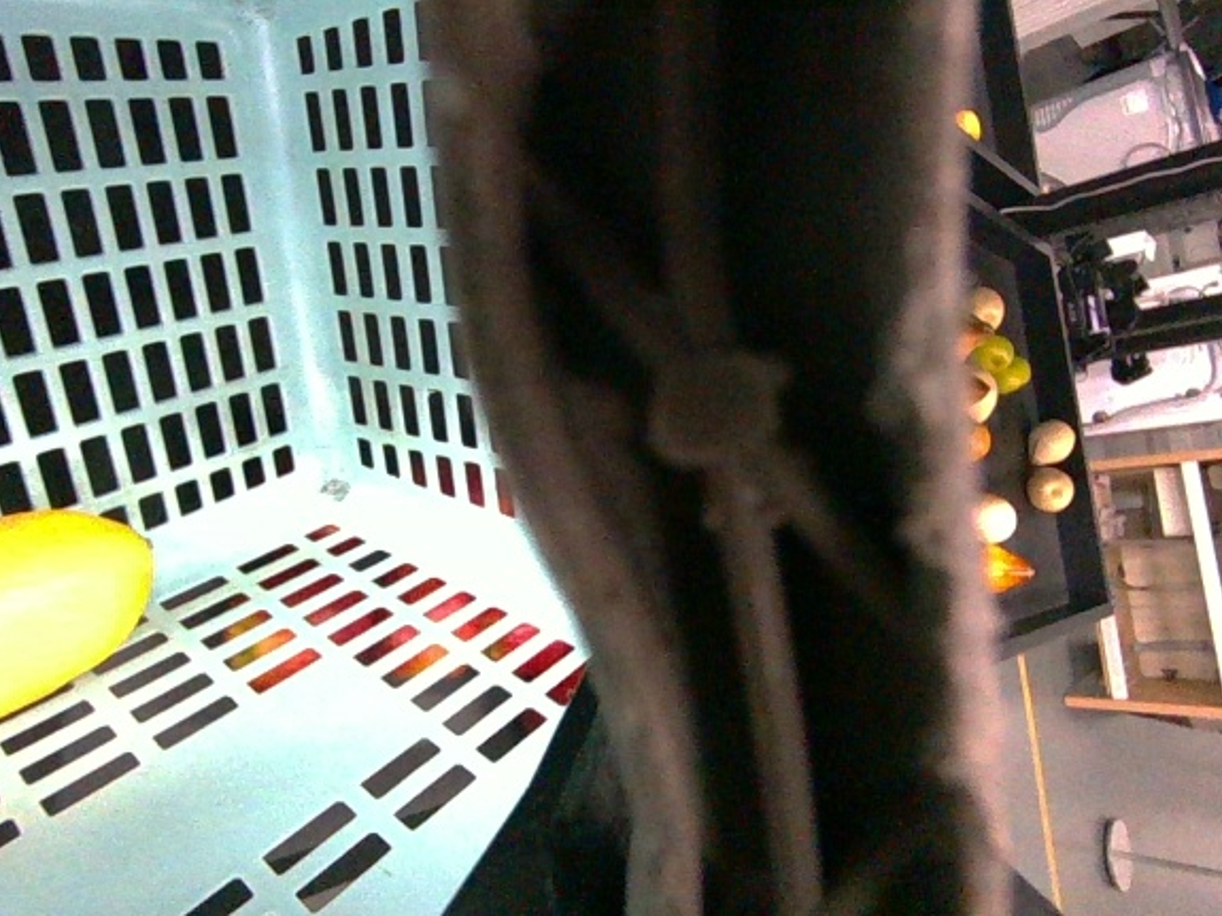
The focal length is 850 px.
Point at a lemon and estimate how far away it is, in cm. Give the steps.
Position in the image: (15, 617)
Endpoints: (37, 513), (37, 702)
Apparent span = 702 - 513 = 189 px
Actual span ≈ 5.7 cm
Distance from the camera = focal length · actual span / apparent span = 850 · 5.7 / 189 = 25.6 cm
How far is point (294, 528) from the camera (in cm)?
34.5
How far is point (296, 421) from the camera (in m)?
0.350
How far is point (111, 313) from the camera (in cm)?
28.5
